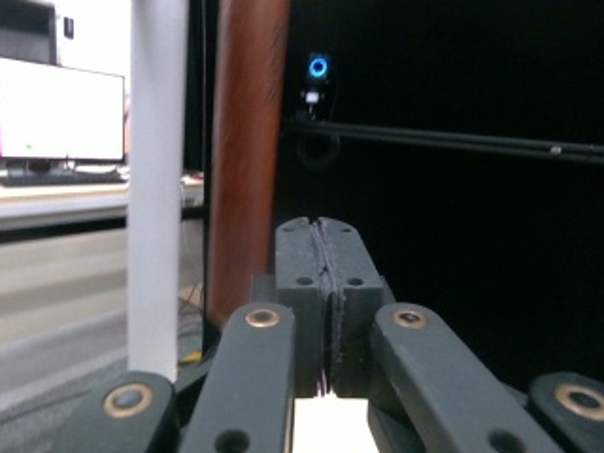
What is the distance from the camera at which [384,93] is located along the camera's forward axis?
1247 millimetres

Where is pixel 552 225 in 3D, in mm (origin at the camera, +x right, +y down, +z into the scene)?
(607, -2, 1036)

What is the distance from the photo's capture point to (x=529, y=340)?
110.0 cm

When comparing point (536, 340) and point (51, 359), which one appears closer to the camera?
point (536, 340)

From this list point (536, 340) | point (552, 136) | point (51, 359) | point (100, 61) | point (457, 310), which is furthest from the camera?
point (100, 61)

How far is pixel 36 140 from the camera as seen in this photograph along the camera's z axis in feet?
4.716

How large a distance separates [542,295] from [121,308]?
1.499 metres

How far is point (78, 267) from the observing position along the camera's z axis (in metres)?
1.427

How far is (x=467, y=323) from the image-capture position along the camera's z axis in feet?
3.915

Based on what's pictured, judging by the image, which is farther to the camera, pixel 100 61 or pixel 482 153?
pixel 100 61

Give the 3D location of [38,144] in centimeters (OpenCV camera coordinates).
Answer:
(-97.5, -30.4, 144.5)

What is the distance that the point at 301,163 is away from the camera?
1476mm

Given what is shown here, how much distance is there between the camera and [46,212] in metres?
1.220

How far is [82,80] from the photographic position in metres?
1.478

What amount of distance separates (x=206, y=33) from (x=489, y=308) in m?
1.214

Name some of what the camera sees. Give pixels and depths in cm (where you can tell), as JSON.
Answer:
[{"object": "brown handle", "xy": [248, 142]}, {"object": "white pole", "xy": [155, 178], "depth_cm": 14.7}]

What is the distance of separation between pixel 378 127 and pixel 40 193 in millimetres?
1084

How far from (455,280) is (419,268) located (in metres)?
0.107
